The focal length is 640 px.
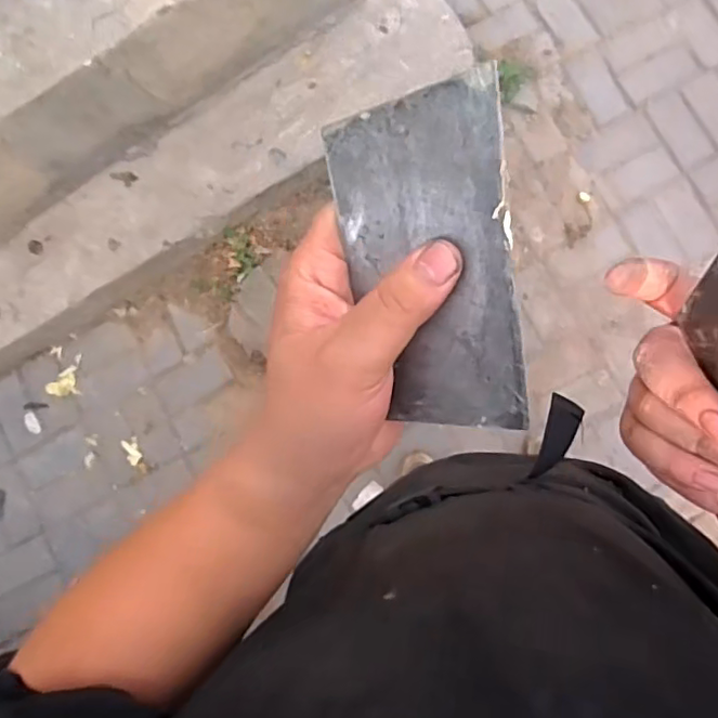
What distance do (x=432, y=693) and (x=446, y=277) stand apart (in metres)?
0.17

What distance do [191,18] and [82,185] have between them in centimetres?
48.1

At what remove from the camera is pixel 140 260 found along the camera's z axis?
1.52 metres

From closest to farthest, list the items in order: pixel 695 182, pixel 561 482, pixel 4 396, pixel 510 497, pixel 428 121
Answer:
pixel 428 121 → pixel 510 497 → pixel 561 482 → pixel 695 182 → pixel 4 396

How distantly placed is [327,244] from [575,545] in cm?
22.1

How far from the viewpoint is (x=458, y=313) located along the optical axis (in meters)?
0.26

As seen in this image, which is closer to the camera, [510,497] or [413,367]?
[413,367]

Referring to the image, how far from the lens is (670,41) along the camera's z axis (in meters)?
1.45

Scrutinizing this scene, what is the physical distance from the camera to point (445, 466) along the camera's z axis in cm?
58.9

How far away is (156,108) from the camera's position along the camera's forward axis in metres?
1.41

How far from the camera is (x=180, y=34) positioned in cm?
130.0

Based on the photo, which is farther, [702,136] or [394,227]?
[702,136]

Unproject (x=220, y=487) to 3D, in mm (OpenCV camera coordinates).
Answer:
(-64, 62, 314)

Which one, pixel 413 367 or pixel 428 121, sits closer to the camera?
pixel 428 121

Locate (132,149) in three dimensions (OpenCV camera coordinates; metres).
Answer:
(-0.505, -0.476, 1.532)

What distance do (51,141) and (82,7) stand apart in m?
0.27

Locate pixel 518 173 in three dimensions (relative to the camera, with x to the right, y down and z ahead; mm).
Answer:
(393, -448, 1514)

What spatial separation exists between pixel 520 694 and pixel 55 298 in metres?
1.53

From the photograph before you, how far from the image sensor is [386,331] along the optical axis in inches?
9.46

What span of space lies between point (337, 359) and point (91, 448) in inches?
59.37

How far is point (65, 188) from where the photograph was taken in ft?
5.10

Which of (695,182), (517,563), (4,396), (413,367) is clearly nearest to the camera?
(413,367)

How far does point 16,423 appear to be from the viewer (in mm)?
1648
